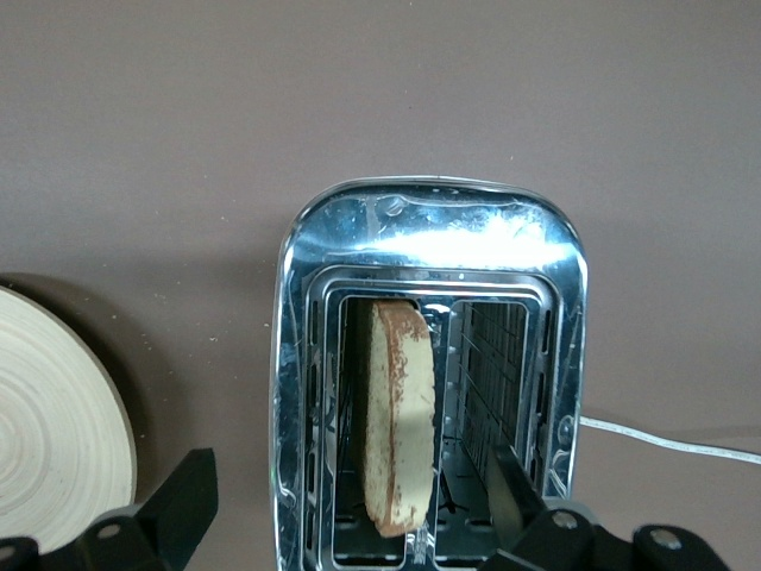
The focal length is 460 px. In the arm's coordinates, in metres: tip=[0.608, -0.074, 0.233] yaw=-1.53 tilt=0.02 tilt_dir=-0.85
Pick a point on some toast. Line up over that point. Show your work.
Toast: pixel (398, 416)
Where the gripper would land: (358, 392)
Gap right in the picture ≈ 0.017 m
Gap up in the picture ≈ 0.007 m, ignoring height (the point only appears below the landing spot because of the viewpoint)
Picture right, in the arm's axes = (cos(yaw), sin(yaw)) = (cos(-1.53), sin(-1.53)) = (0.041, -0.999)
Picture up, in the arm's axes = (-sin(yaw), cos(yaw)) = (0.999, 0.041)
Move = gap right × picture right + gap up × picture up = 0.017 × (0.041, -0.999) + 0.007 × (0.999, 0.041) = (0.008, -0.017) m
Target = tip + move = (0.608, -0.074) + (0.008, -0.017) = (0.616, -0.091) m
Length of the move = √(0.008² + (-0.017)²) = 0.019 m
Lined up already (within 0.02 m)? 0.019 < 0.02, so yes
